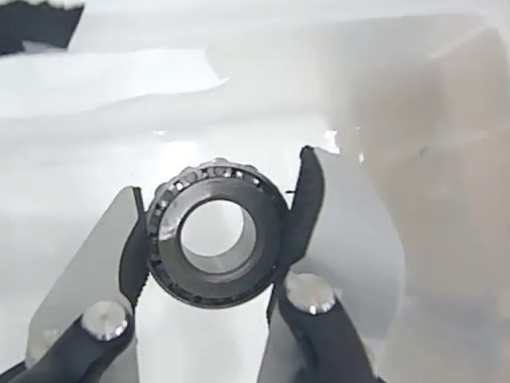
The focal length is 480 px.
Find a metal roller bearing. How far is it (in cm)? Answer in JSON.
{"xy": [214, 281], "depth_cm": 12.7}
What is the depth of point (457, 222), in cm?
14.3
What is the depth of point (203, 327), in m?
0.203
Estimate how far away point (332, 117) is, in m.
0.206
